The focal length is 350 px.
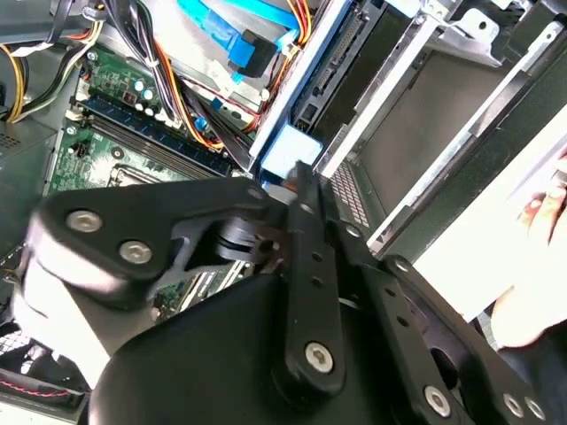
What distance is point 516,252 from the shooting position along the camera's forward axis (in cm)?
38.1

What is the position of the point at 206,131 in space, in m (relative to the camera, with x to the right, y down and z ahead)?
(-0.062, -0.064, 0.287)

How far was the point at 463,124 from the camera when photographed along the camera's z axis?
0.192m

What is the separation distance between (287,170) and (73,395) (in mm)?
270

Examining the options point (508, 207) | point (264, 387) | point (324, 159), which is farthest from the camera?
point (508, 207)

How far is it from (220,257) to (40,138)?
0.289 meters

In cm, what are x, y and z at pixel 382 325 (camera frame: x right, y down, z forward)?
(2.4, 2.8, 8.3)

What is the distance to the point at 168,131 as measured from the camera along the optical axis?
0.306 meters

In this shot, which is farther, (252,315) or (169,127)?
(169,127)

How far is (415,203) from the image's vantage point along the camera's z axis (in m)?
0.178

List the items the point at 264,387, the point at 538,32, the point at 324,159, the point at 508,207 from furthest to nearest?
the point at 508,207 → the point at 324,159 → the point at 538,32 → the point at 264,387

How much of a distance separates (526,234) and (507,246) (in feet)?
0.125

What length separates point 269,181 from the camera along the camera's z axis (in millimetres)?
186

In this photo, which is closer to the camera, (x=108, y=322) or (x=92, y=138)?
(x=108, y=322)

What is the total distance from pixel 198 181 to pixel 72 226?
0.042 m

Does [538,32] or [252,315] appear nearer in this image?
[252,315]

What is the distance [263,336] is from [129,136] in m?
0.287

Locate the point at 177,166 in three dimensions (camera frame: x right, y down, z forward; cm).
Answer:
(-9.7, -4.1, 32.6)

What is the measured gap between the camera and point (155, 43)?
0.234 metres

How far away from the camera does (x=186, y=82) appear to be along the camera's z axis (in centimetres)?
25.8

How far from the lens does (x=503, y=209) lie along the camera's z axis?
1.220 ft

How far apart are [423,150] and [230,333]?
19.5 centimetres

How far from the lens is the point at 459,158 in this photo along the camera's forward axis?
16.4 centimetres
